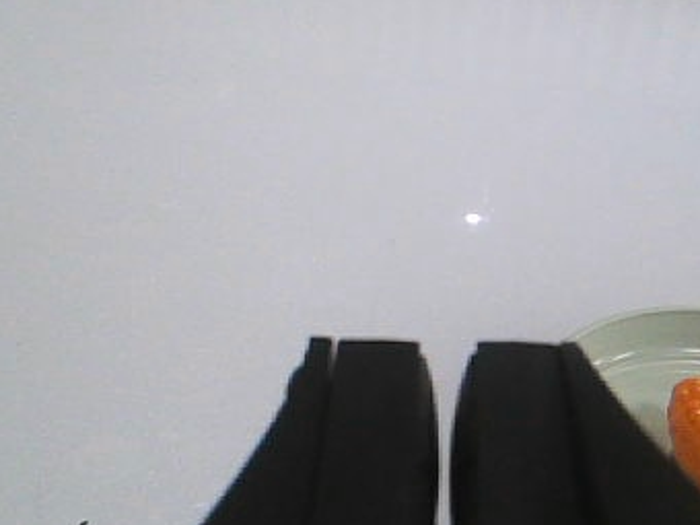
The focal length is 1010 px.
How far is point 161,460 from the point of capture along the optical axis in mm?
431

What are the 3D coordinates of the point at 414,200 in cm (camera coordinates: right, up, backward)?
(3.7, 3.6, -58.3)

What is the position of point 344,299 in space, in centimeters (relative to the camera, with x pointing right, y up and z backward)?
(-0.2, -1.8, -51.3)

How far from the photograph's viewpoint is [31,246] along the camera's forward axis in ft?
1.753

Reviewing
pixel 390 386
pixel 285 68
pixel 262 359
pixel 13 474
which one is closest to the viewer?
pixel 390 386

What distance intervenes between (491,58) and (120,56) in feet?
0.858

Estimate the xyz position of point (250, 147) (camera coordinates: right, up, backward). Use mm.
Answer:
(-61, 70, -618)

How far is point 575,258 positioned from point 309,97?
0.221m

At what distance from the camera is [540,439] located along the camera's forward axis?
0.096 m

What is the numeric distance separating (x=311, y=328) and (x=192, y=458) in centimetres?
9.2

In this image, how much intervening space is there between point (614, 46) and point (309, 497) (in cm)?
72.7

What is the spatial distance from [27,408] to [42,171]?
0.594ft

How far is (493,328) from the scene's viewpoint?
0.501 metres

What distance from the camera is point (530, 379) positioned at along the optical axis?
106 mm

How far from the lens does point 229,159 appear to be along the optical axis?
1.992 ft

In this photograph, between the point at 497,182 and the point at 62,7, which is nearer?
the point at 497,182

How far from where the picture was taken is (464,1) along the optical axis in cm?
81.0

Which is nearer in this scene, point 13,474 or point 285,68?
point 13,474

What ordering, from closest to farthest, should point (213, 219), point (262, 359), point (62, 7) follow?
point (262, 359), point (213, 219), point (62, 7)

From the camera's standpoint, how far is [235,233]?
21.68 inches

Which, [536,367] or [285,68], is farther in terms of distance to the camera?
[285,68]

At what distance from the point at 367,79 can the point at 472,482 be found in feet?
2.034

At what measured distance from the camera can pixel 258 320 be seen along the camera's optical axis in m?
0.498
